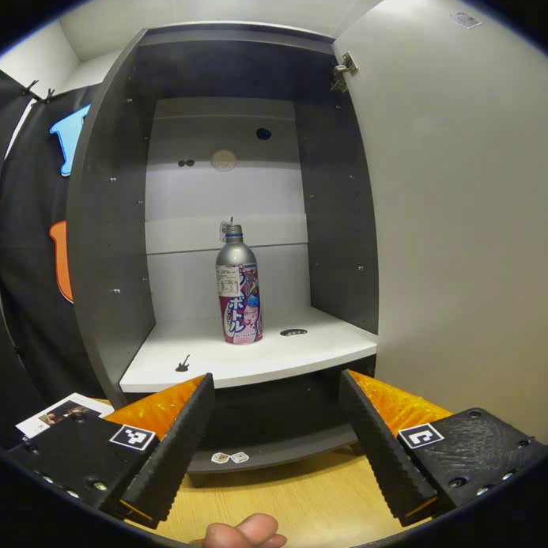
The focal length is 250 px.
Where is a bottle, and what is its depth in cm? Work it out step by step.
Pixel: (239, 287)
Opposite edges: (216, 283), (258, 279)
Apparent size = sqrt((258 - 216)^2 + (283 - 279)^2) = 42 px
Physical size ≈ 6.0 cm
Distance from the camera = focal length * physical size / apparent size = 250 * 6.0 / 42 = 35.7 cm
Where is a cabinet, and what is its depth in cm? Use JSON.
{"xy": [111, 239], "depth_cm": 26.3}
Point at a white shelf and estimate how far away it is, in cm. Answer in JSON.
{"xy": [253, 357], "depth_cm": 30.8}
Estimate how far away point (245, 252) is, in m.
0.35
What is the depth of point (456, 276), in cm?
19.2
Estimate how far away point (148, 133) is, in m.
0.41
